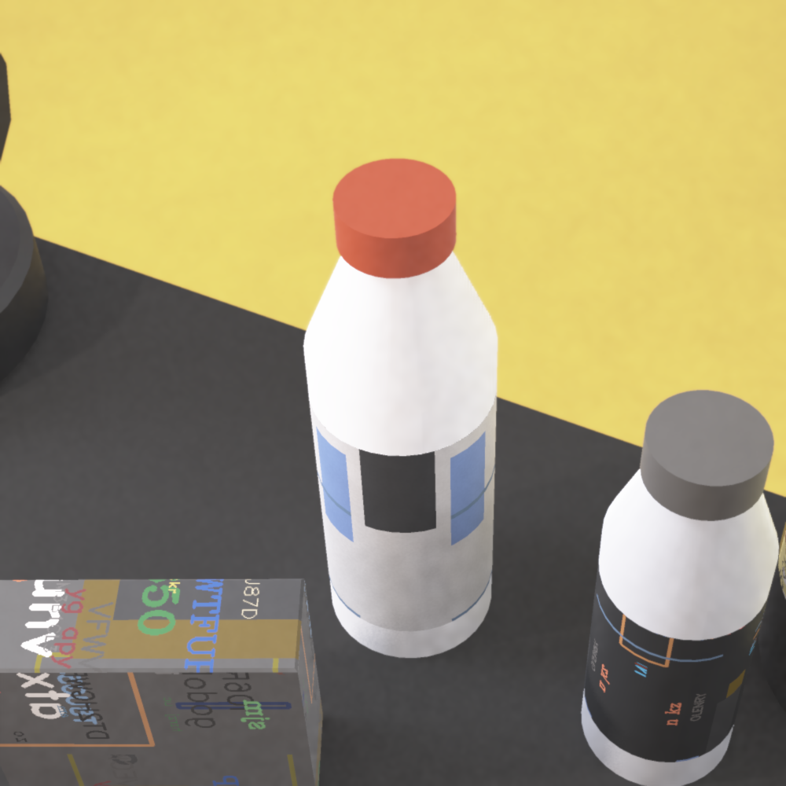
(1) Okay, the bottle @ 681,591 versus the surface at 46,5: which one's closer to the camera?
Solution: Out of the bottle @ 681,591 and the surface at 46,5, closest to the camera is the bottle @ 681,591.
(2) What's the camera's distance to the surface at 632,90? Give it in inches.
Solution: Measured from the camera, the surface at 632,90 is 74.8 inches away.
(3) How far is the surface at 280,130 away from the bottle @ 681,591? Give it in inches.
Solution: A straight line from the surface at 280,130 to the bottle @ 681,591 would be 62.0 inches long.
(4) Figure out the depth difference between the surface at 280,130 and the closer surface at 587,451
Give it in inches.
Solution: How much farther the surface at 280,130 is than the surface at 587,451 from the camera: 53.4 inches.
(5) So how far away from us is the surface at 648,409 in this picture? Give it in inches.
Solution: The surface at 648,409 lies at roughly 60.1 inches from the camera.
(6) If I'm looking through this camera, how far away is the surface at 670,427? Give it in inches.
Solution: The range from the camera to the surface at 670,427 is 13.7 inches.
